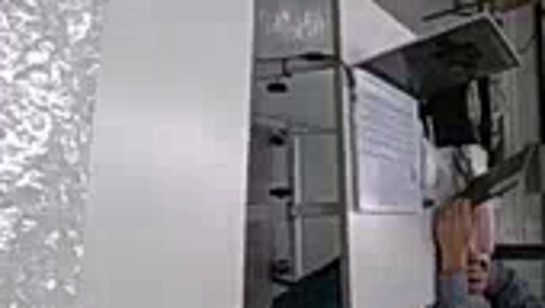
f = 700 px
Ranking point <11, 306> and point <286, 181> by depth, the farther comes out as point <286, 181>.
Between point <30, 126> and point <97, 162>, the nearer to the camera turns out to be point <30, 126>.
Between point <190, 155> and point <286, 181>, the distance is 183.4cm.
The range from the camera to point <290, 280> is 234.2cm.
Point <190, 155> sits 53.2cm from the camera.
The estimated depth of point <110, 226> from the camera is 45.0cm.
